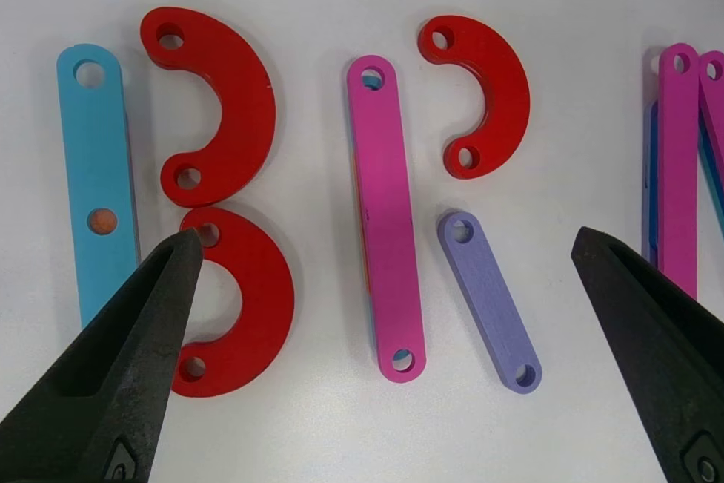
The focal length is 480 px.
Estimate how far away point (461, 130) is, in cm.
21.0
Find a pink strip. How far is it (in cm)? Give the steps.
Pixel: (384, 215)
Edges: (368, 55), (402, 382)
Apparent size = √((402 − 368)² + (382 − 55)²) = 329 px
Physical size ≈ 13.3 cm
Distance from the camera = focal length × physical size / apparent size = 480 × 13.3 / 329 = 19.4 cm
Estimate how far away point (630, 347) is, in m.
0.10
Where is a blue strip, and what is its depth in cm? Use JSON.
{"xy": [96, 185], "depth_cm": 16.5}
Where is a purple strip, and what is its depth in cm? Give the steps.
Pixel: (488, 296)
Edges: (450, 210), (529, 392)
Apparent size = √((529 − 450)² + (392 − 210)²) = 198 px
Physical size ≈ 8.9 cm
Distance from the camera = focal length × physical size / apparent size = 480 × 8.9 / 198 = 21.6 cm
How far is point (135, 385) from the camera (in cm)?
8.0
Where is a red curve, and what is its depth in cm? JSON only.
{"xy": [488, 89], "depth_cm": 20.7}
